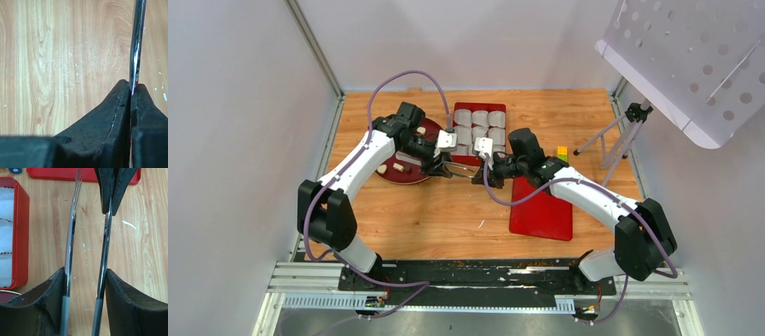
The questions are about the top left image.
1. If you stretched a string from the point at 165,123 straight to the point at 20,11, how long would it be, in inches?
My estimate is 11.5in.
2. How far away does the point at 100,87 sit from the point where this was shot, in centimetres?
It's about 31.2cm away.
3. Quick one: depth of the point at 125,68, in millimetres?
309mm, roughly.
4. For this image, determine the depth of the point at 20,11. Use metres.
It's roughly 0.345m from the lens.
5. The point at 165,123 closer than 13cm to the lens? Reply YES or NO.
YES
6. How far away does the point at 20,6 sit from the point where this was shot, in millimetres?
Depth: 346mm.
